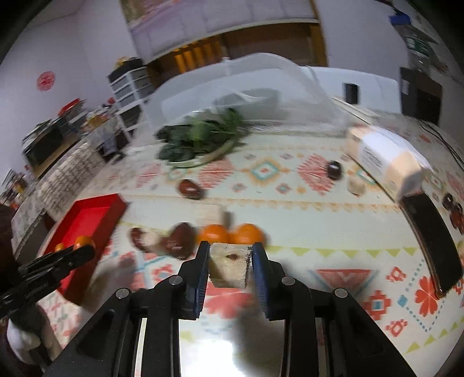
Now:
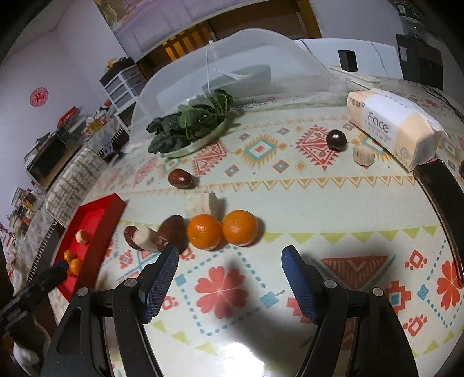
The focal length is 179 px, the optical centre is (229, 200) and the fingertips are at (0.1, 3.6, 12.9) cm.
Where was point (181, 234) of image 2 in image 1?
[191, 240]
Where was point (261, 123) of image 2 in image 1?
[265, 146]
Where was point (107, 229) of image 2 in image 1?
[106, 228]
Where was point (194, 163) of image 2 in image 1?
[200, 175]
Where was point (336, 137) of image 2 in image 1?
[334, 168]
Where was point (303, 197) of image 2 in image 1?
[302, 217]
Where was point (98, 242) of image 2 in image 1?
[98, 240]
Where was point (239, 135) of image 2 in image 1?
[244, 154]
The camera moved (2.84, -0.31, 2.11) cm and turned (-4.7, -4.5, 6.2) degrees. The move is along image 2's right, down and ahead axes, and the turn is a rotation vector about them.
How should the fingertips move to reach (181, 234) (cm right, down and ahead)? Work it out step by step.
Match in image 1: (191, 240)
Lens distortion: small
Without the rotation = (191, 240) rotated by (4.7, 4.5, -6.2) degrees = (210, 227)
Disparity in x = 210 - 181 = 29 px
Pixels from centre = 210 - 229 = -19 px
Depth = (focal length * move right - pixels from centre * move ahead) / disparity = (179 * 2.84 - (-19) * 2.11) / 29 = (508.36 - (-40.09)) / 29 = 548.45 / 29 = 18.9 cm
Right of the camera: about -5.2 cm
Down from the camera: about 3.7 cm
From the fingertips = (right, down, depth) - fingertips = (-5.2, 3.7, 18.9) - (0.1, 3.6, 12.9) = (-5.3, 0.1, 6.0) cm
Between the fingers? no
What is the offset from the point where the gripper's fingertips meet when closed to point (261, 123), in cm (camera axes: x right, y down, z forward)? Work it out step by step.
Match in image 1: (265, 146)
Lens distortion: small
Without the rotation = (265, 146) rotated by (4.7, 4.5, -6.2) degrees = (274, 124)
Disparity in x = 274 - 261 = 13 px
Pixels from centre = 274 - 229 = 45 px
Depth = (focal length * move right - pixels from centre * move ahead) / disparity = (179 * 2.84 - 45 * 2.11) / 13 = (508.36 - 94.95) / 13 = 413.41 / 13 = 31.8 cm
Right of the camera: about 6.2 cm
Down from the camera: about -14.9 cm
From the fingertips = (right, down, depth) - fingertips = (6.2, -14.9, 31.8) - (0.1, 3.6, 12.9) = (6.1, -18.5, 18.9) cm
Between the fingers? no
